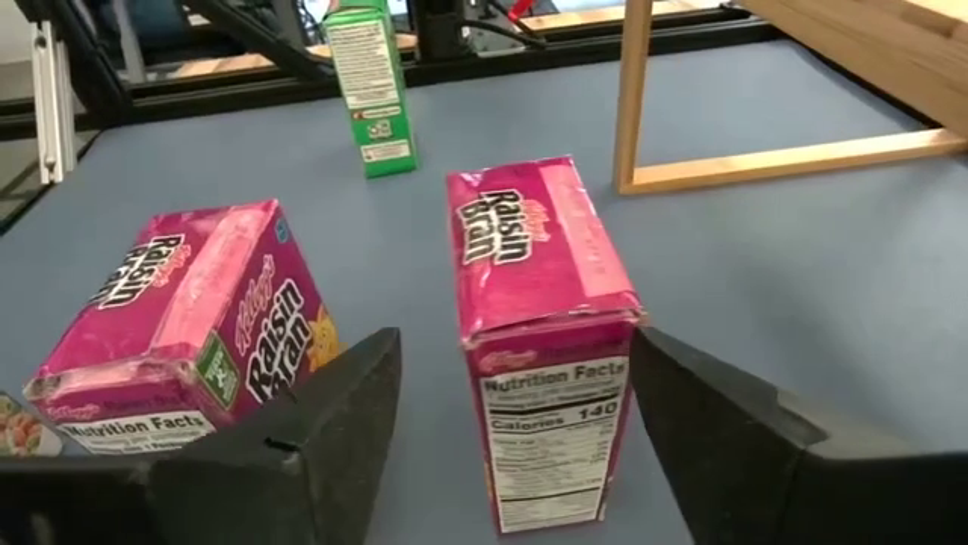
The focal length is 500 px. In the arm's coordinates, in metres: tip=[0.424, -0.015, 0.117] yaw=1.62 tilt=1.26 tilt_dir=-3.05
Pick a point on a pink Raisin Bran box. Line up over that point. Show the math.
Pink Raisin Bran box: pixel (549, 309)
Spot straight below the gripper: (526, 360)
Offset right in the picture ≈ 0.005 m
Offset up in the picture ≈ 0.005 m
Picture right, in the arm's axes = (cos(yaw), sin(yaw)) = (cos(1.62), sin(1.62)) = (-0.049, 0.999)
Picture up, in the arm's axes = (-sin(yaw), cos(yaw)) = (-0.999, -0.049)
Move = offset right × picture right + offset up × picture up = 0.005 × (-0.049, 0.999) + 0.005 × (-0.999, -0.049) = (-0.005, 0.005) m
New position = tip + move = (0.424, -0.015) + (-0.005, 0.005) = (0.419, -0.010) m
Distance to move = √((-0.005)² + 0.005²) = 0.007 m
Lined up already (within 0.02 m)? 0.007 < 0.02, so yes
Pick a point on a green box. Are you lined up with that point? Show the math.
Green box: pixel (360, 38)
Spot straight below the gripper: (526, 360)
Offset right in the picture ≈ -0.089 m
Offset up in the picture ≈ 0.277 m
Picture right, in the arm's axes = (cos(yaw), sin(yaw)) = (cos(1.62), sin(1.62)) = (-0.049, 0.999)
Picture up, in the arm's axes = (-sin(yaw), cos(yaw)) = (-0.999, -0.049)
Move = offset right × picture right + offset up × picture up = -0.089 × (-0.049, 0.999) + 0.277 × (-0.999, -0.049) = (-0.272, -0.102) m
New position = tip + move = (0.424, -0.015) + (-0.272, -0.102) = (0.152, -0.117) m
Distance to move = √((-0.272)² + (-0.102)²) = 0.290 m
Lined up (within 0.02 m)? 0.290 ≥ 0.02, so no
